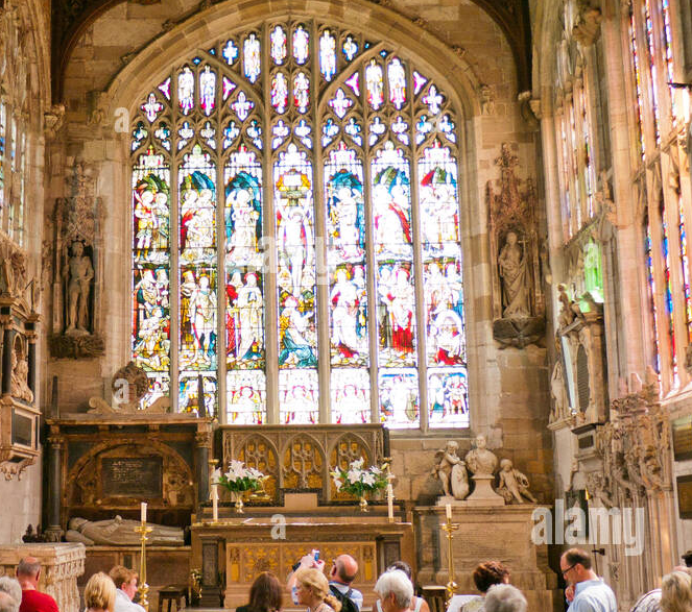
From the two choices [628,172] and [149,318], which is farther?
[149,318]

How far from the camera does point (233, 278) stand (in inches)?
813

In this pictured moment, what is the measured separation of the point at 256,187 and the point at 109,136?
2866mm

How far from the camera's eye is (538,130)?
67.9ft

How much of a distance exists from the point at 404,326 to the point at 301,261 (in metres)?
2.23

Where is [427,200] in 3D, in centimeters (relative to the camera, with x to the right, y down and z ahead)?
(150, -196, 2116)

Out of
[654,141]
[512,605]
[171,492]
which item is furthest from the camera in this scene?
[171,492]

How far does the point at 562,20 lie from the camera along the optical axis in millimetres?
19023

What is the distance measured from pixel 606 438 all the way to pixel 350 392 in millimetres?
5838

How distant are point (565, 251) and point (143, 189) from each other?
25.4 feet

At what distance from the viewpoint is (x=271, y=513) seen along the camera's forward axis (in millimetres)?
18088

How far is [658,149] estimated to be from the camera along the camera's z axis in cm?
1433

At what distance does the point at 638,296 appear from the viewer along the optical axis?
1547 centimetres

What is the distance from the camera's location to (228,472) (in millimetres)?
18015

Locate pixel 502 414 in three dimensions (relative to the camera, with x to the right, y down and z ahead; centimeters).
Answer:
(271, 189, 1985)

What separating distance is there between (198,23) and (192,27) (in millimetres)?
143

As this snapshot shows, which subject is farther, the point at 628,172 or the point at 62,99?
the point at 62,99

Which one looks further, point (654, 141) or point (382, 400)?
point (382, 400)

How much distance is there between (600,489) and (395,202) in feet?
24.3

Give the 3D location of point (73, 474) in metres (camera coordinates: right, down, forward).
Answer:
(-4.50, 2.79, 18.44)

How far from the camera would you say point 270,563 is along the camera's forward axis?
1594 centimetres

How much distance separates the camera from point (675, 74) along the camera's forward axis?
13.2 metres

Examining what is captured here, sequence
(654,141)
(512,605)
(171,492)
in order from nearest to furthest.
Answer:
1. (512,605)
2. (654,141)
3. (171,492)
